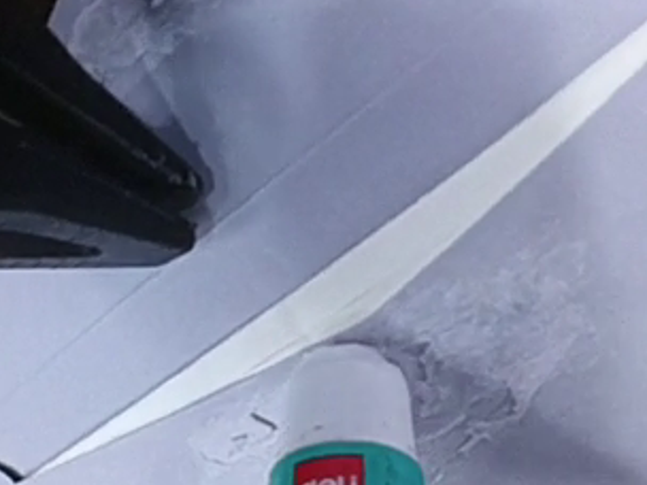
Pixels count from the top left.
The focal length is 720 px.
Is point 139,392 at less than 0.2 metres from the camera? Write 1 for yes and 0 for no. 1
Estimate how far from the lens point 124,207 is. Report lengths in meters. ~0.103 metres
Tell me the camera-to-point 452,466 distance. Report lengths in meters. ~0.119 metres
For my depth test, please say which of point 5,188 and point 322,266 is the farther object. point 322,266
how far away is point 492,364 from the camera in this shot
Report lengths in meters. ~0.115 metres
